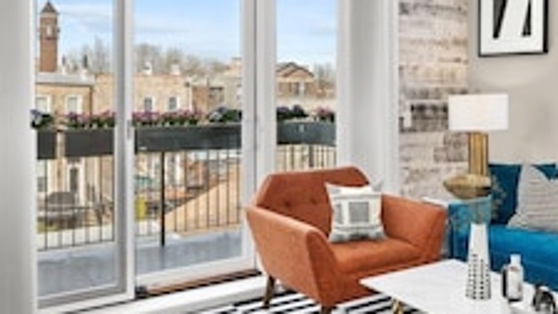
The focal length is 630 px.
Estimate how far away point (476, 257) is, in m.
2.721
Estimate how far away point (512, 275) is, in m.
2.609
